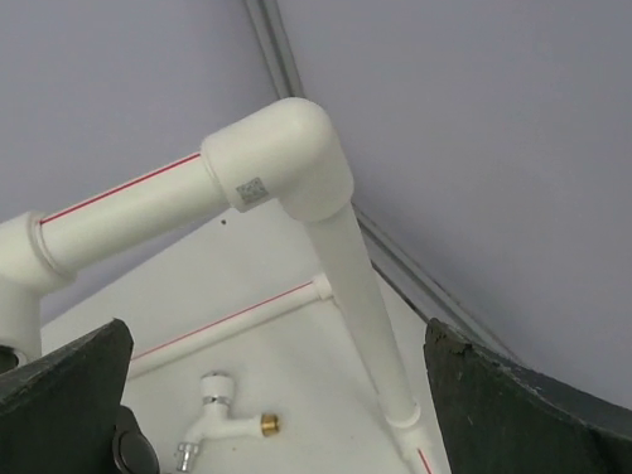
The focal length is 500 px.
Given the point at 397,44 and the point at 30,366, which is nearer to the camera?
the point at 30,366

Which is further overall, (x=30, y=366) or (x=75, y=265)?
(x=75, y=265)

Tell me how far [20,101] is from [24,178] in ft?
0.31

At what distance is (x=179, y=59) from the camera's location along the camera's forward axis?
600 mm

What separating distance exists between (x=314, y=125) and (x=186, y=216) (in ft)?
0.20

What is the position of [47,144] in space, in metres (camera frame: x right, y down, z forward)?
(-0.316, -0.109, 0.569)

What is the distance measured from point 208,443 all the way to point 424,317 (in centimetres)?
27.7

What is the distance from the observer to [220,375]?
1.763 ft

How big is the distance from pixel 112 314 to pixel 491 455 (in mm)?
654

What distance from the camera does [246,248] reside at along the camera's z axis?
68.6cm

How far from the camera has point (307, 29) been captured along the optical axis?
1.839ft

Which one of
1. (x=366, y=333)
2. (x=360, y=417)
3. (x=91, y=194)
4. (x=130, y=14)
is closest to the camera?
(x=366, y=333)

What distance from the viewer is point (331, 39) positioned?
0.52 m

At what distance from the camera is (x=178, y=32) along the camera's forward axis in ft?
1.91

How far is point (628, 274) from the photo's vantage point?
0.32 meters

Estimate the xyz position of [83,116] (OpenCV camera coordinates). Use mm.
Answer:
(-274, -142, 575)

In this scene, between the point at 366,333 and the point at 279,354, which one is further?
the point at 279,354

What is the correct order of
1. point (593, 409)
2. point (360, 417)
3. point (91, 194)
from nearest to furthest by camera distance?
point (593, 409)
point (360, 417)
point (91, 194)

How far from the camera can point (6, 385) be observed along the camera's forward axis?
3.52 inches

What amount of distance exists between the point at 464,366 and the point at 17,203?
2.044ft

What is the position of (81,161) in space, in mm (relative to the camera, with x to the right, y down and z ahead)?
(-292, -93, 604)

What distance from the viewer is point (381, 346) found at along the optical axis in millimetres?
333

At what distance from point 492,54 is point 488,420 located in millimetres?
282
